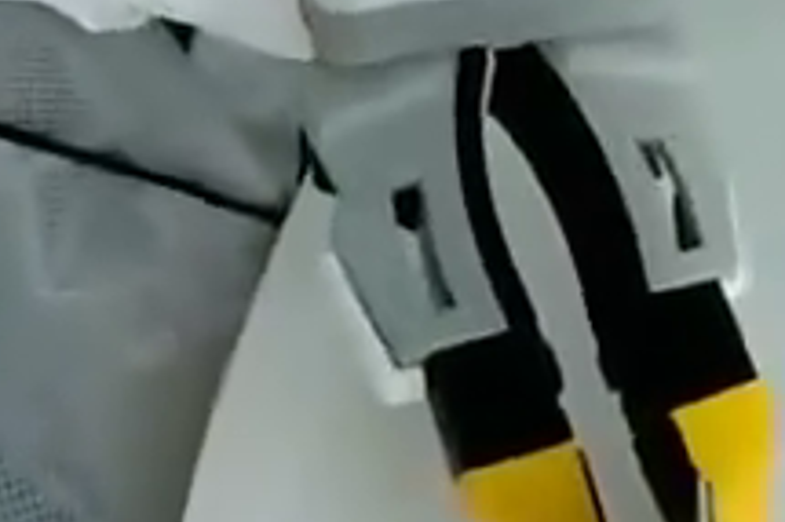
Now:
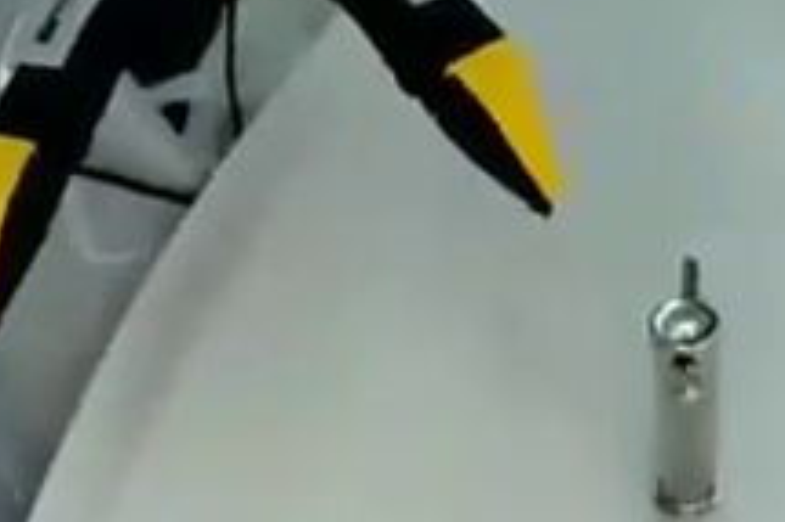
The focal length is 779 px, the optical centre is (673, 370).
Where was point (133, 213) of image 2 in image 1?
[219, 229]
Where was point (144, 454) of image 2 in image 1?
[318, 494]
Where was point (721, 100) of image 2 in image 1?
out of view
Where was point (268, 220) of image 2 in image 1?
hidden
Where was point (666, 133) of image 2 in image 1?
[780, 152]
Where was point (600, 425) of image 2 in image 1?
out of view
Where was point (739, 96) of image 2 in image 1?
out of view
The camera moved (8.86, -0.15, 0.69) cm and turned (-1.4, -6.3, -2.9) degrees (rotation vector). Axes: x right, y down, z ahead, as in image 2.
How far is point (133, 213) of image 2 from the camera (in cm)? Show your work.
Same point in image 1: (219, 229)
Lens distortion: too large to triangulate
Depth ≈ 27.1 cm
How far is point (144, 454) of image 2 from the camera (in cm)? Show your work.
Same point in image 1: (318, 494)
Lens distortion: too large to triangulate
Depth ≈ 20.3 cm
